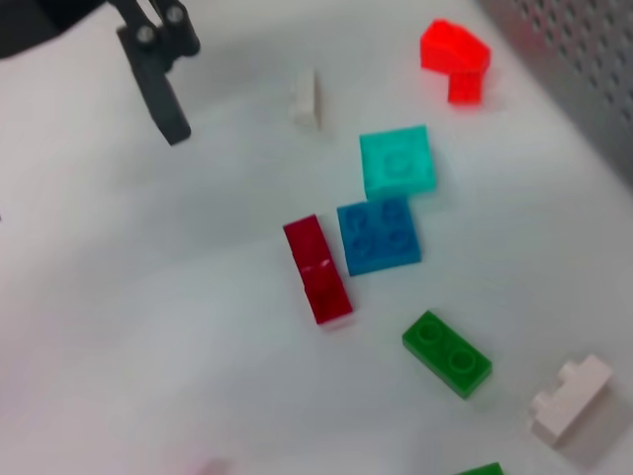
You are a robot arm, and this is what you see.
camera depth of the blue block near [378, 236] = 0.260m.
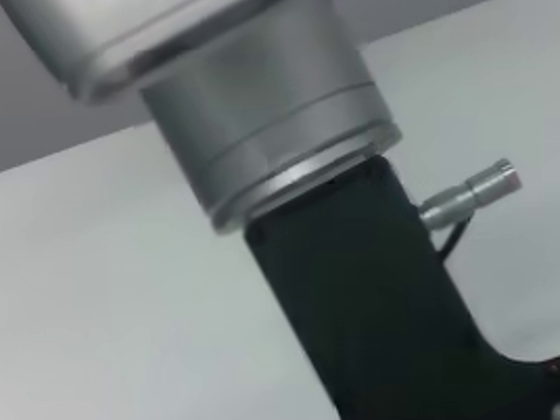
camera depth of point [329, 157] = 0.289m.
